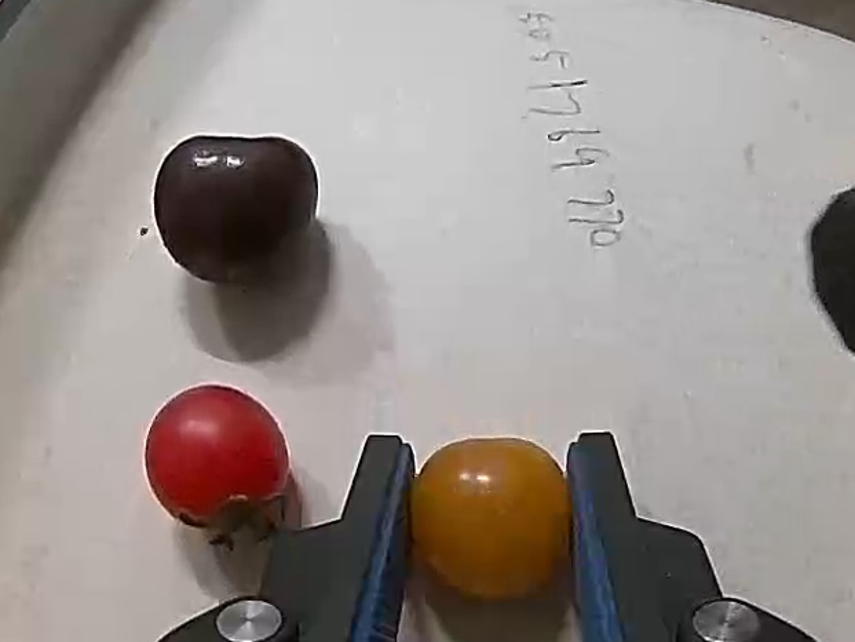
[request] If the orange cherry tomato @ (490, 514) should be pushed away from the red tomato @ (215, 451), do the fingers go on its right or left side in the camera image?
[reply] left
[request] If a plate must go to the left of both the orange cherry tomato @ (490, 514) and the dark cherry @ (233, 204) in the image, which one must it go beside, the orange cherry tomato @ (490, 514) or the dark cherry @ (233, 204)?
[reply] the dark cherry
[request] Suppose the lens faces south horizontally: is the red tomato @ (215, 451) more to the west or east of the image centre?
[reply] east
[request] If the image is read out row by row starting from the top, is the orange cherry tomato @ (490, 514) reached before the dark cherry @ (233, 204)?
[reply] no
